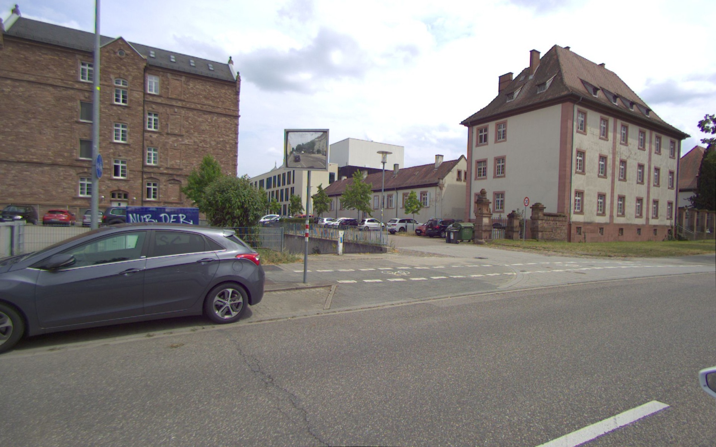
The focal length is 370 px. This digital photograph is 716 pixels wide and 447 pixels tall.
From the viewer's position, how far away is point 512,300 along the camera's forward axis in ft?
24.2

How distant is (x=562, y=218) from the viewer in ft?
98.7

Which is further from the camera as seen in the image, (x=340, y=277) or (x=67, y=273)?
(x=340, y=277)

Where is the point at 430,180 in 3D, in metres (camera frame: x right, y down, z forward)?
(8.26, -5.27, 43.44)

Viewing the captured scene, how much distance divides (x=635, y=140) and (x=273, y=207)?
62502 millimetres

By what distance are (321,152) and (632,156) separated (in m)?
40.3

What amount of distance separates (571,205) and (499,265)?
23.0 meters

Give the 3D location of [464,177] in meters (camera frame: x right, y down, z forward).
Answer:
(11.16, -5.01, 39.46)

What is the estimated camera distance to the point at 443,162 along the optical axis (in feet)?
151

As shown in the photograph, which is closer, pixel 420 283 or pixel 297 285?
pixel 297 285

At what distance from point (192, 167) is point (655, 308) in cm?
3848

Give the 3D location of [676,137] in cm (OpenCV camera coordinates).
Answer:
(3627, -979, 4222)

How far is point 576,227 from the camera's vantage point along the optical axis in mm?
31894

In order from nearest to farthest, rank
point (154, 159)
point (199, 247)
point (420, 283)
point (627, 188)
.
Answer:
1. point (199, 247)
2. point (420, 283)
3. point (627, 188)
4. point (154, 159)

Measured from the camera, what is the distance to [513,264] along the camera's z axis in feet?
43.1

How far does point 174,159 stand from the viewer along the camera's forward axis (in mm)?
42657

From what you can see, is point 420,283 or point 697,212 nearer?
point 420,283

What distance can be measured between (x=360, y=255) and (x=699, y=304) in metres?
9.23

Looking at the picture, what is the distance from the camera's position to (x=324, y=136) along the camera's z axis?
27.2ft

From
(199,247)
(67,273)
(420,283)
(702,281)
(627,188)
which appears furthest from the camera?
(627,188)

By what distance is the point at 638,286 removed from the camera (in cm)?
928

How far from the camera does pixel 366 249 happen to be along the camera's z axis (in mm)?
16986

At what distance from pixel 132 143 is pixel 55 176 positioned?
25.4 feet
